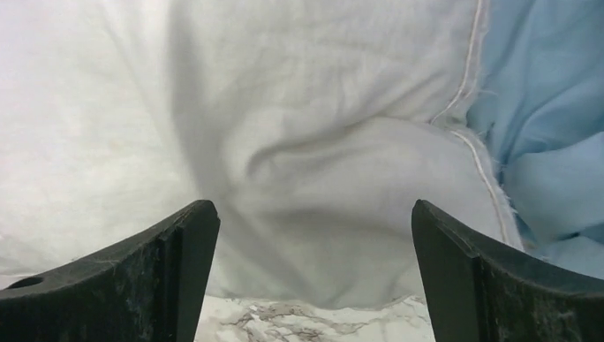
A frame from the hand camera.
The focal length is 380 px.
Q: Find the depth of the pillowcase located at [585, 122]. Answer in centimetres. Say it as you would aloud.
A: Twenty-six centimetres.
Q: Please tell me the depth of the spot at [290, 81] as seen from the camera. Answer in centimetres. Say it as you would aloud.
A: Sixteen centimetres.
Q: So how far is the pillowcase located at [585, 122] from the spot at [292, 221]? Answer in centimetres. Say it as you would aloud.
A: Twenty-two centimetres.
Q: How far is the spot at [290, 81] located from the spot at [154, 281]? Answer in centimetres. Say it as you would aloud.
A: Ten centimetres.
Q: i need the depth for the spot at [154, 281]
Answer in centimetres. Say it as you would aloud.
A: Ten centimetres.
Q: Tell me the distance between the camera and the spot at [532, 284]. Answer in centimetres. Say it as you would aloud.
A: Seven centimetres.
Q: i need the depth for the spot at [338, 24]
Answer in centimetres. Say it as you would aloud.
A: Sixteen centimetres.
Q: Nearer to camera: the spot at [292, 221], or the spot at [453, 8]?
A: The spot at [453, 8].
